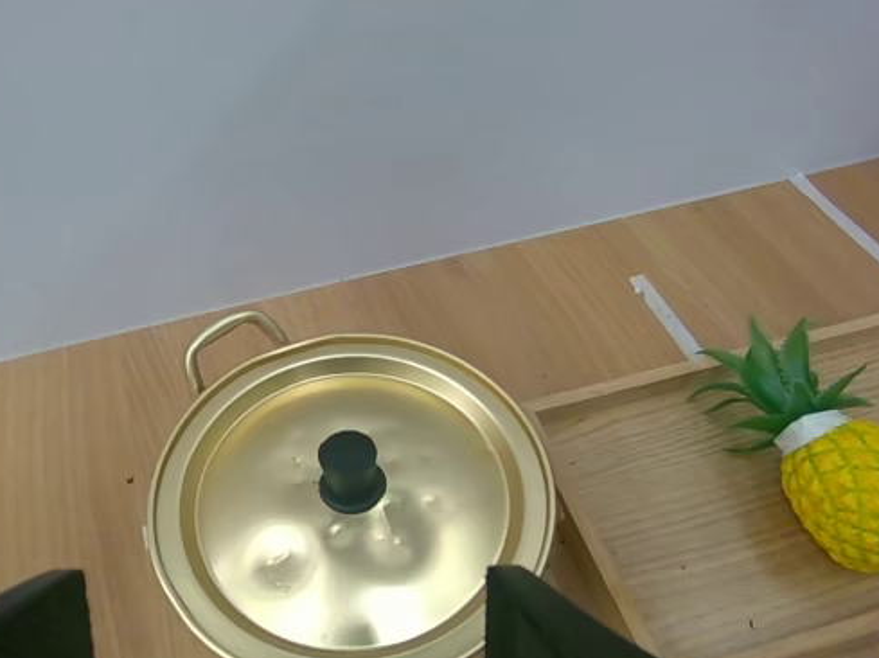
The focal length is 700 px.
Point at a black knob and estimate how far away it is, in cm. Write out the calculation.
Position in the image: (349, 470)
Opposite edges: (352, 430), (352, 515)
Size in pixels = 515 - 430 = 85 px
Actual size ≈ 3.5 cm
Depth = focal length * actual size / size in pixels = 700 * 3.5 / 85 = 28.8 cm
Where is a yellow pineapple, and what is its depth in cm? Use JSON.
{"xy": [843, 477], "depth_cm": 30.8}
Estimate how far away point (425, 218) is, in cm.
45.8
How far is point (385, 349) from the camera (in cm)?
34.2
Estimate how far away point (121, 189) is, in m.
0.383
